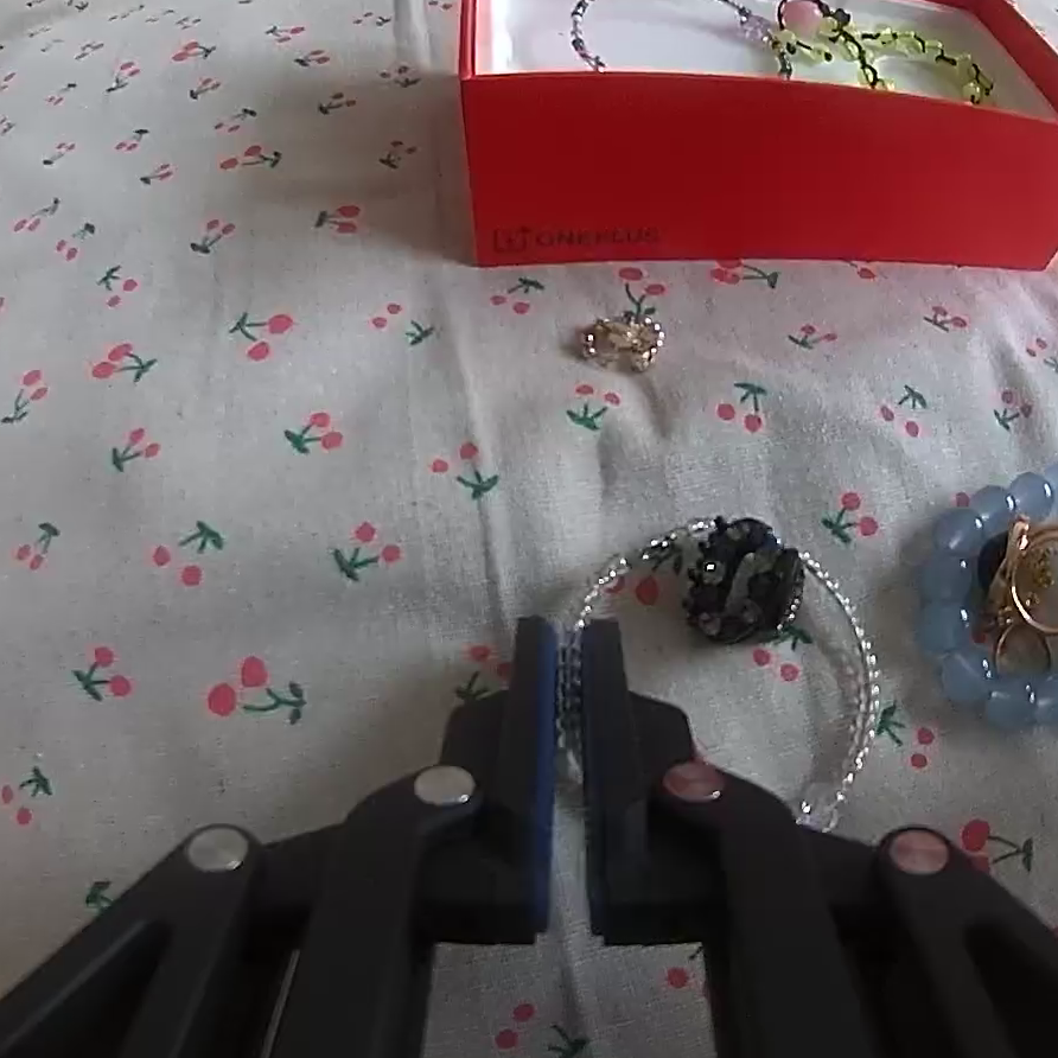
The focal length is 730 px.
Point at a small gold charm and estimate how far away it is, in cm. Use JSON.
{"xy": [630, 342], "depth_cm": 16.5}
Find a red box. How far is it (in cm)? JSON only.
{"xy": [584, 165], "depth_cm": 15.2}
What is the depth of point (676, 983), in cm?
9.5
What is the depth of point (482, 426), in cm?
14.9
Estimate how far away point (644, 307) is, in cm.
17.3
